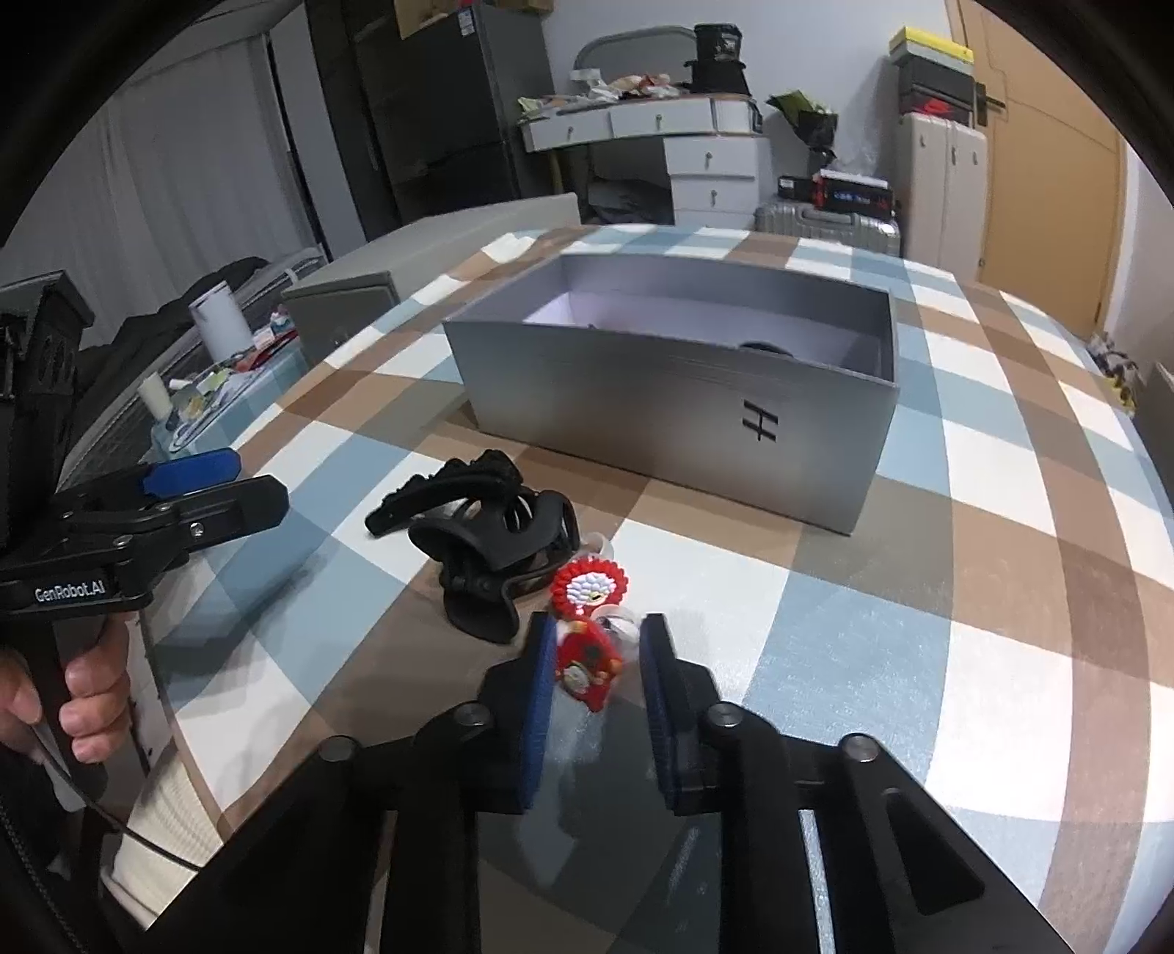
To slip past the silver suitcase at <780, 216> without contact, should the gripper travel along the left or right part of the frame?
left
Would the silver suitcase at <780, 216> be in the half of this photo touching the neighbouring image if the neighbour went on the left?
no
